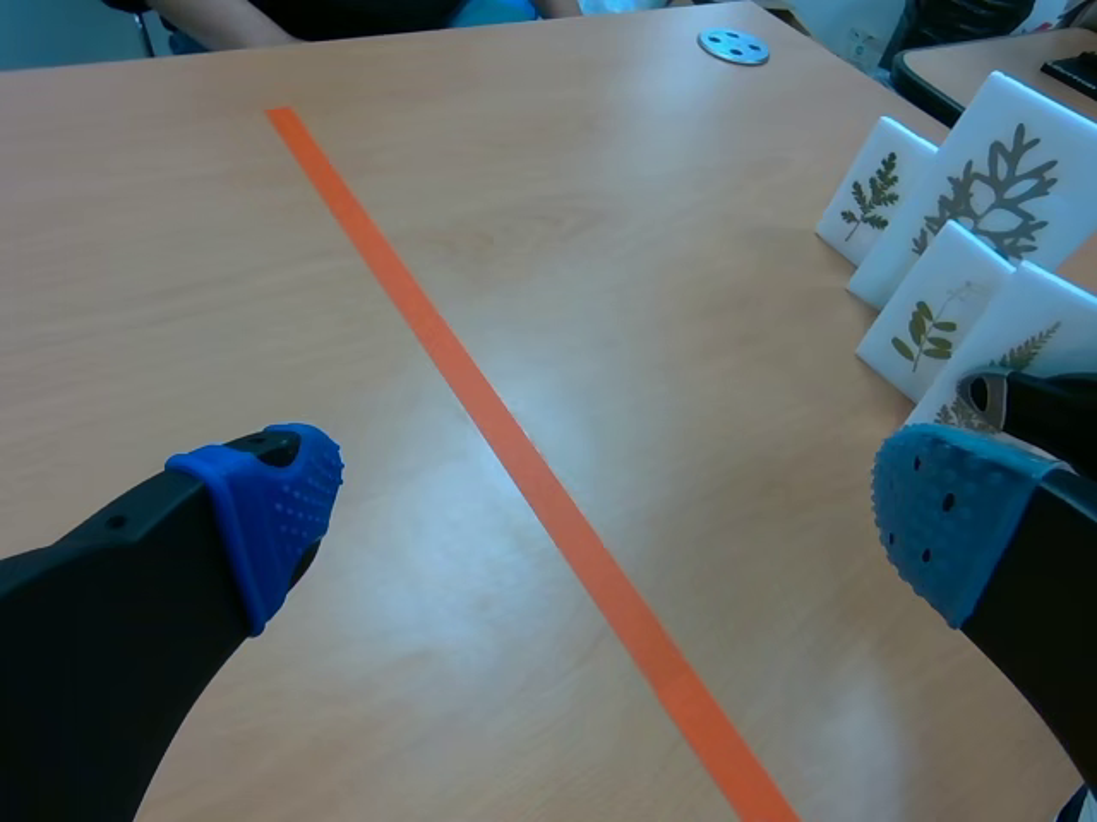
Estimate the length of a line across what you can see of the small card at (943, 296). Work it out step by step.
Actual span: about 9.2 cm
Endpoints: (885, 377), (981, 244)
Span in the image = sqrt((981 - 885)^2 + (377 - 244)^2) = 164 px
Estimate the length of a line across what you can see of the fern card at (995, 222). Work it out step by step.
Actual span: about 8.8 cm
Endpoints: (927, 175), (1058, 266)
Span in the image = sqrt((1058 - 927)^2 + (266 - 175)^2) = 160 px
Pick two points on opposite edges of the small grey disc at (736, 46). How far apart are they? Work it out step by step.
Actual span: about 7.3 cm
Endpoints: (697, 39), (768, 53)
Span in the image = sqrt((768 - 697)^2 + (53 - 39)^2) = 72 px
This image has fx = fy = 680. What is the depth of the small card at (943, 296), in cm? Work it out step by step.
Distance from the camera = focal length * actual span / span in the image = 680 * 9.2 / 164 = 38.1 cm
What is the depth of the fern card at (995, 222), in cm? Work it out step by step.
Distance from the camera = focal length * actual span / span in the image = 680 * 8.8 / 160 = 37.4 cm
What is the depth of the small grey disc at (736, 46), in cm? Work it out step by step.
Distance from the camera = focal length * actual span / span in the image = 680 * 7.3 / 72 = 68.9 cm
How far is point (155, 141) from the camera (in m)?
0.436
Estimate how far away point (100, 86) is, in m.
0.463
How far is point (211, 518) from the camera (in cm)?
8.3
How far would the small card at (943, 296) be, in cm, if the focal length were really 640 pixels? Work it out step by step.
Distance from the camera = focal length * actual span / span in the image = 640 * 9.2 / 164 = 35.9 cm
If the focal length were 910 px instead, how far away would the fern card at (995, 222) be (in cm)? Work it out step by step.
Distance from the camera = focal length * actual span / span in the image = 910 * 8.8 / 160 = 50.1 cm
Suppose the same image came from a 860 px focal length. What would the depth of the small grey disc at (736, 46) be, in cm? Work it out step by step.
Distance from the camera = focal length * actual span / span in the image = 860 * 7.3 / 72 = 87.2 cm
